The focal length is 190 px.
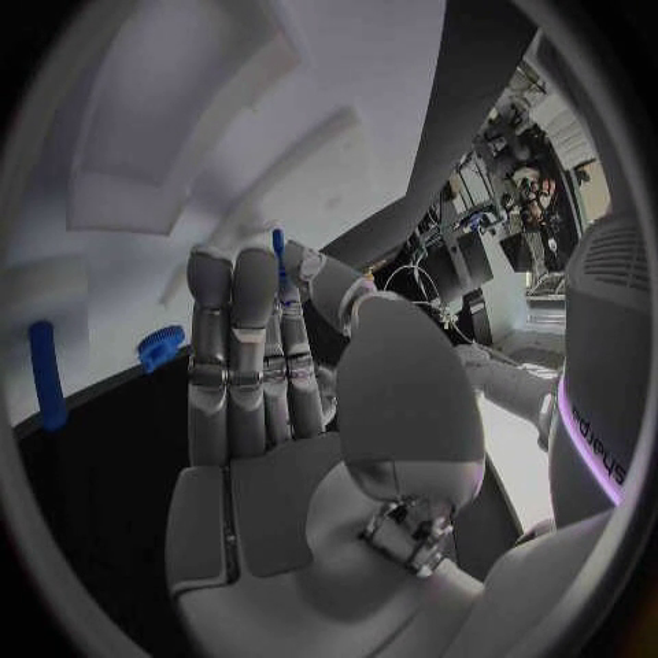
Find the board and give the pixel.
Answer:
(152, 152)

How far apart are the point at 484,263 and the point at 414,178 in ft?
4.092

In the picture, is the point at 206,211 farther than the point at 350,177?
No

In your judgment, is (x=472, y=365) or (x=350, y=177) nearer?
(x=350, y=177)

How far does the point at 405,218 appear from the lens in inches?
12.04

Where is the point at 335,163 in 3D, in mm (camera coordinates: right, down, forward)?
(7, -81, 96)

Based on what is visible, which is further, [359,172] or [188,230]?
[359,172]

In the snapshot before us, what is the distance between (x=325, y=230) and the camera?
189mm

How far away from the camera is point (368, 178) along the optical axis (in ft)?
0.423

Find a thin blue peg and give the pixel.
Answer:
[280, 255]

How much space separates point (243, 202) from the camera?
0.289ft

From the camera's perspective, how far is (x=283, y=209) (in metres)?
0.114

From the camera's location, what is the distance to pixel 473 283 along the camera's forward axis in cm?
100.5

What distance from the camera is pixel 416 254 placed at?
44.06 inches

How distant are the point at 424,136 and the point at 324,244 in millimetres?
158

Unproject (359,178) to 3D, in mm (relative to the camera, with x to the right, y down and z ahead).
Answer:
(28, -93, 124)

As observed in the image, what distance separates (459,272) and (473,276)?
4.85 inches

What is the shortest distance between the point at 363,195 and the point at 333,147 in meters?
0.081

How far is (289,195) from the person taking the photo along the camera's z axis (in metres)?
0.104
